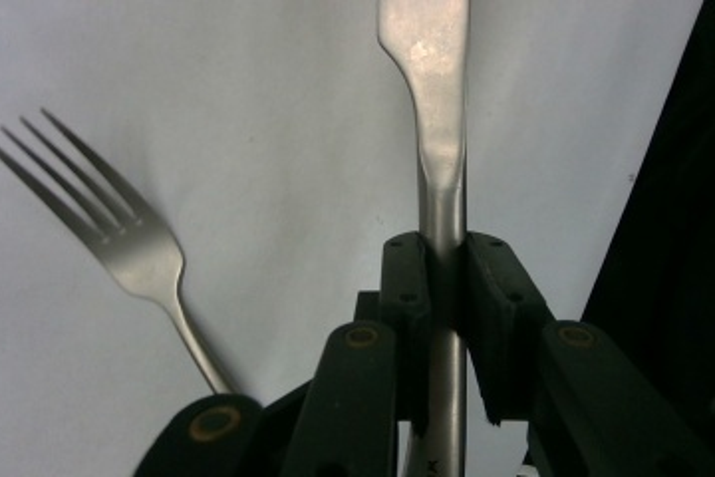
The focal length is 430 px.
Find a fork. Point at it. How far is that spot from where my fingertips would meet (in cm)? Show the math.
Where the fingertips would meet: at (446, 263), depth ≈ 11.2 cm
Fork: at (128, 237), depth ≈ 14.2 cm
Forward = object depth - fingertip depth = 14.2 - 11.2 = 3.0 cm
Right of the fingertips ≈ -10.3 cm
Down from the fingertips ≈ -0.7 cm
Total distance = sqrt(forward^2 + right^2 + down^2) = sqrt(3.0^2 + (-10.3)^2 + (-0.7)^2) = 10.8 cm
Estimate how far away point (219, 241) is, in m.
0.149
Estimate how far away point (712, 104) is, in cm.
21.4
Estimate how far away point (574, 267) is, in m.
0.173
